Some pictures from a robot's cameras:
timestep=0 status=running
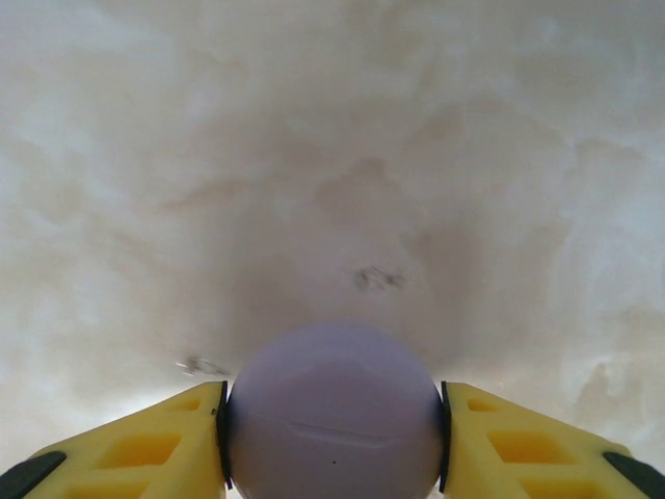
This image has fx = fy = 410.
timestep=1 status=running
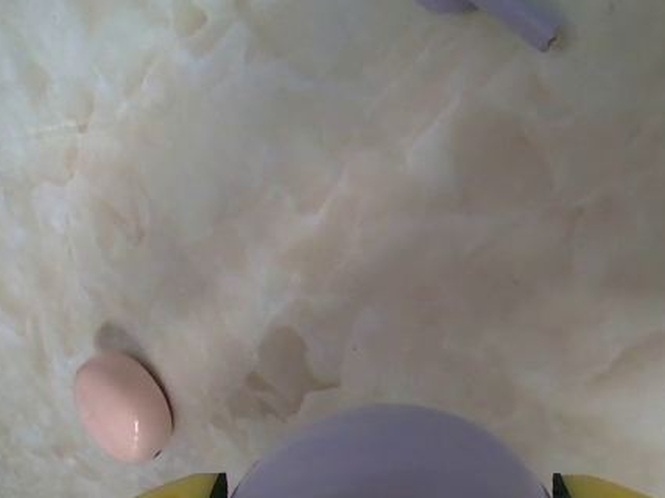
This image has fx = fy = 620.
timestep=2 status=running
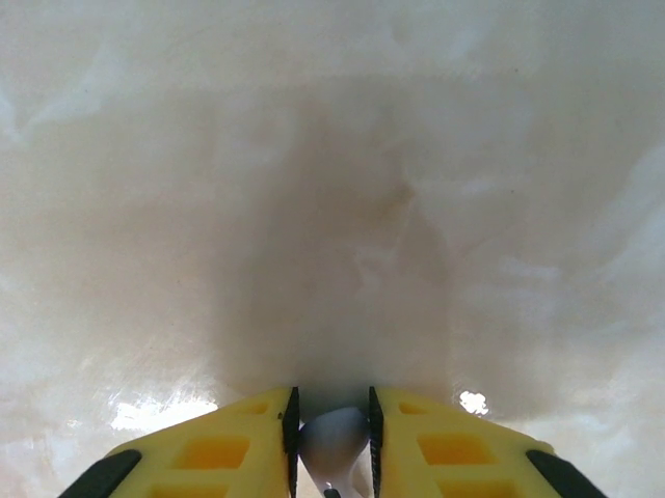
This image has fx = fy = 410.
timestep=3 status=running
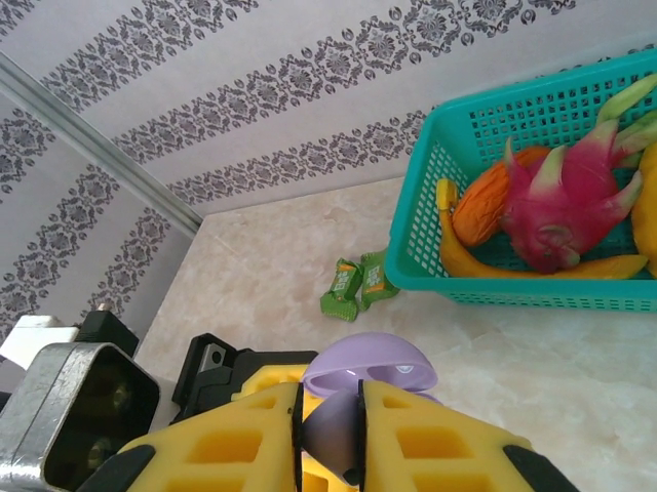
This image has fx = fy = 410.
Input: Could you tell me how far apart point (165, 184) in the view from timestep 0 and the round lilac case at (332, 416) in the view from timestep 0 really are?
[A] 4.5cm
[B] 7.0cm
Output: B
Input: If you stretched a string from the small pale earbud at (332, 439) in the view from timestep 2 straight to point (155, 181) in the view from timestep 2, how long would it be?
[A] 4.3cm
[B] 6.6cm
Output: B
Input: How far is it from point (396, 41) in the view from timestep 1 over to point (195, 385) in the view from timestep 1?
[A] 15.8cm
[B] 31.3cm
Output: A
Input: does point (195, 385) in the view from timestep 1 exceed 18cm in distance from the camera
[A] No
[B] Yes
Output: B
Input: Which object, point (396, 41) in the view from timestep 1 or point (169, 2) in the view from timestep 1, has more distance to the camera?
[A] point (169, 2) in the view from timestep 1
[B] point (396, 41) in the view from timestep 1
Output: A
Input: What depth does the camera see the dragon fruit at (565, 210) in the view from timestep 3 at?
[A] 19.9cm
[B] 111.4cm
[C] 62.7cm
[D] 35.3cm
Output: D
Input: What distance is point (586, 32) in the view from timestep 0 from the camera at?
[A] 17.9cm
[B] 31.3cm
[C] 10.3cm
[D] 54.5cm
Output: C
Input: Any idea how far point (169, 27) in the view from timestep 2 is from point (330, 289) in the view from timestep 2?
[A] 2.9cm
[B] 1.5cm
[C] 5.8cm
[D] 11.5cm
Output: C
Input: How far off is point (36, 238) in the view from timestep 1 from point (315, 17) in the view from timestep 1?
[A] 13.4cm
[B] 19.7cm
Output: B
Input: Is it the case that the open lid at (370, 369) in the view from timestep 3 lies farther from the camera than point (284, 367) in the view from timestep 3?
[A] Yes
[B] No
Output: B
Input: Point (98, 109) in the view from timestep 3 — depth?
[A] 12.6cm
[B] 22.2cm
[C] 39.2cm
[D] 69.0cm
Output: D
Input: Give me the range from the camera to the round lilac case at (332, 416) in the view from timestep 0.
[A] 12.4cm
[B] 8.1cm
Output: B
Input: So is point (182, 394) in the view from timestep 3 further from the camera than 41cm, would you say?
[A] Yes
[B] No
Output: B
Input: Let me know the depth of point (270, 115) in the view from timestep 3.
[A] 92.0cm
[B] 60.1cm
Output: B
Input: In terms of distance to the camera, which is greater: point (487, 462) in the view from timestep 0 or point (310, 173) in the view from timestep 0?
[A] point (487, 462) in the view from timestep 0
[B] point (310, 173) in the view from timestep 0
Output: B
